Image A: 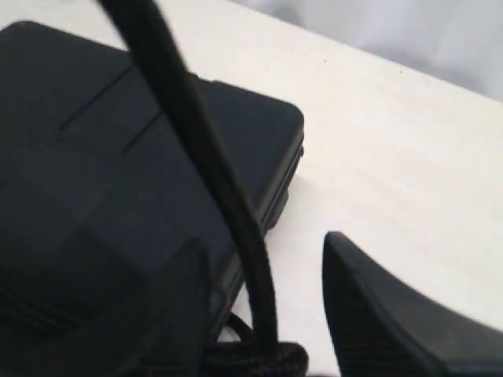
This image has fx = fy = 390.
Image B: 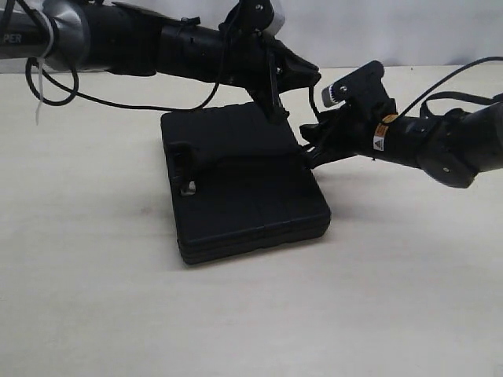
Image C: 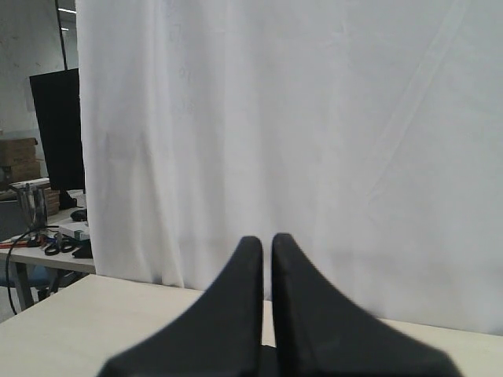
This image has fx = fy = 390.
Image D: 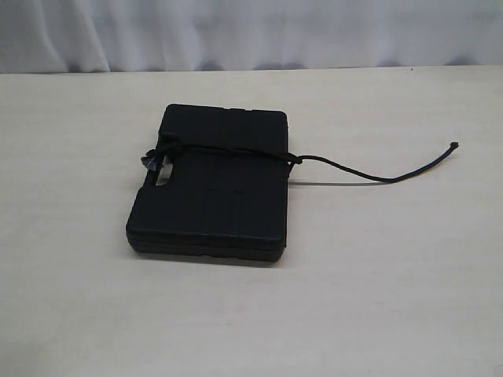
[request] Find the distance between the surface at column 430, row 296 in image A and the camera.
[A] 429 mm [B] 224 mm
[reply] [B]
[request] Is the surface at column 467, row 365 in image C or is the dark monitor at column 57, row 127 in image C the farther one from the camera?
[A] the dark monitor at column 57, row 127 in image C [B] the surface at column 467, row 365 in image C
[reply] [A]
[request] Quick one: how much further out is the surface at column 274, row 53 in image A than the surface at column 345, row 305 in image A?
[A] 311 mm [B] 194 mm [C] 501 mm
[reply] [A]
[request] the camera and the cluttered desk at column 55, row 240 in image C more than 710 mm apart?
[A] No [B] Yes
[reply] [B]
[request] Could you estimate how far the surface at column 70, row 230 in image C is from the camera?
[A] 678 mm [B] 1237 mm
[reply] [B]
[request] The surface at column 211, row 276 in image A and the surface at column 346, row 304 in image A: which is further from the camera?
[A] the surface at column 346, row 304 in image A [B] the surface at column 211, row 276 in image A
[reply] [B]
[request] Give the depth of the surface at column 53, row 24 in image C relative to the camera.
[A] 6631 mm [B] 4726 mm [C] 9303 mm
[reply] [B]
